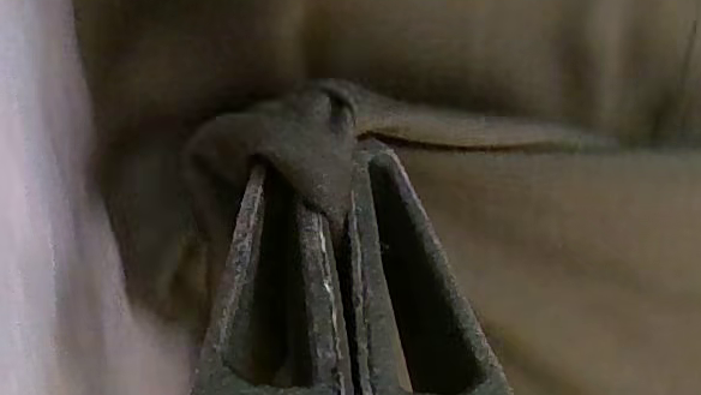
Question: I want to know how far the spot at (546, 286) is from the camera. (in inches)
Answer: 7.8 inches

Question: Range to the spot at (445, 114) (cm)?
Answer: 16.6 centimetres

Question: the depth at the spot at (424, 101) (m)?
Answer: 0.166 metres

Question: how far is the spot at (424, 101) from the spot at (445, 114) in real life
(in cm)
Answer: 0.5 centimetres

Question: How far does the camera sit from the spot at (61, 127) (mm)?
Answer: 128 millimetres

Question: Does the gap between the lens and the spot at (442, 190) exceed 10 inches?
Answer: no

